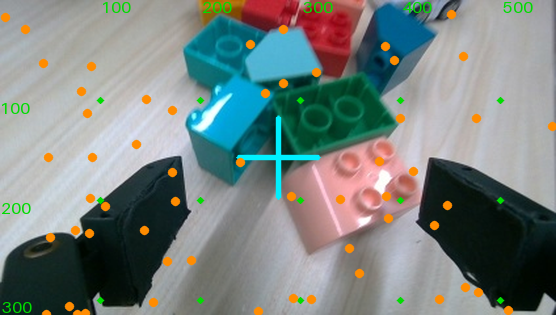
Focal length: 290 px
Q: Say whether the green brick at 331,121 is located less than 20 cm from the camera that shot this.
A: Yes.
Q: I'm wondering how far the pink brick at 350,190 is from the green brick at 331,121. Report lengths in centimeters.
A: The green brick at 331,121 and the pink brick at 350,190 are 3.0 cm apart.
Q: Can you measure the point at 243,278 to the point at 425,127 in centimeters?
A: Going straight from the point at 243,278 to the point at 425,127 covers 12.3 cm.
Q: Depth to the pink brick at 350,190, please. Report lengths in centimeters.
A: The pink brick at 350,190 lies at roughly 11.3 cm from the camera.
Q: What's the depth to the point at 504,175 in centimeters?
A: In this image, the depth of the point at 504,175 is roughly 14.6 cm.
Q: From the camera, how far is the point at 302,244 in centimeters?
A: From the lens, the point at 302,244 is about 11.9 cm away.
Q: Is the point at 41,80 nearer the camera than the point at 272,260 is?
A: No.
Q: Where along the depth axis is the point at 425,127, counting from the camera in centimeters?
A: The photo places the point at 425,127 at a depth of 15.6 cm.
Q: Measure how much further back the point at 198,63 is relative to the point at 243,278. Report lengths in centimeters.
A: The additional distance from the camera to the point at 198,63, beyond the point at 243,278, is 2.8 cm.
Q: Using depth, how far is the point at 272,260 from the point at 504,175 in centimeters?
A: The actual distance between the point at 272,260 and the point at 504,175 is close to 12.8 cm.
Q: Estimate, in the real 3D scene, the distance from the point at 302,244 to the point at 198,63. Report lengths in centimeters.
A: The point at 302,244 and the point at 198,63 sit about 9.7 cm from each other.
